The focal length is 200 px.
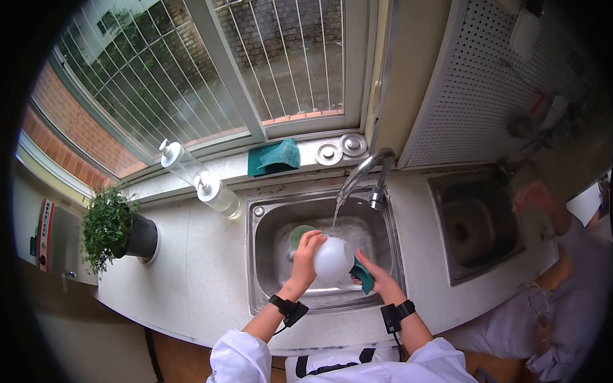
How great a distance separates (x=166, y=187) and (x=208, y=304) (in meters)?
0.486

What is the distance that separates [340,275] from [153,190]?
810 mm

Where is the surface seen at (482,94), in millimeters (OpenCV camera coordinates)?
(405, -237, 293)

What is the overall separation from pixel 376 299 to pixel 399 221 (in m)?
0.262

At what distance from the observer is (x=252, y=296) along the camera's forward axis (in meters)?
0.576

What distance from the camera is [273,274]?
2.462ft

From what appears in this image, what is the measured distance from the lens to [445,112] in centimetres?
37.1

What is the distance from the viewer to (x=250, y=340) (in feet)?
0.966

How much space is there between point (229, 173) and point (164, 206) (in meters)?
0.432

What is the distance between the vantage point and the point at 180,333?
0.531 metres

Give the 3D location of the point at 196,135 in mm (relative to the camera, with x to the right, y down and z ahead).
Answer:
(-505, -259, 798)

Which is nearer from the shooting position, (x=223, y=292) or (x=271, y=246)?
(x=223, y=292)

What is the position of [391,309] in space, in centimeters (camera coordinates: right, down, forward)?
(18.2, 25.9, 35.7)

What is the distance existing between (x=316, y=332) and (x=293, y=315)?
17.1cm

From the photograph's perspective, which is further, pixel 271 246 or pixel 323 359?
pixel 271 246

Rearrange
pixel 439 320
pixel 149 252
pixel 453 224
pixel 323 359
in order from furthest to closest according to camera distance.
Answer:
1. pixel 453 224
2. pixel 149 252
3. pixel 439 320
4. pixel 323 359

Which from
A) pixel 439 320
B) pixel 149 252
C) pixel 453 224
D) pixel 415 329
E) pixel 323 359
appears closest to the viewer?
pixel 415 329

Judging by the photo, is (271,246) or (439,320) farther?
(271,246)

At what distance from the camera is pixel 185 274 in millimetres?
624

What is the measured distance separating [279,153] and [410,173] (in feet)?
1.497

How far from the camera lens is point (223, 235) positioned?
2.207ft

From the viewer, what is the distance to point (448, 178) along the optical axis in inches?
26.94

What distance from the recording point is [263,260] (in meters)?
0.795
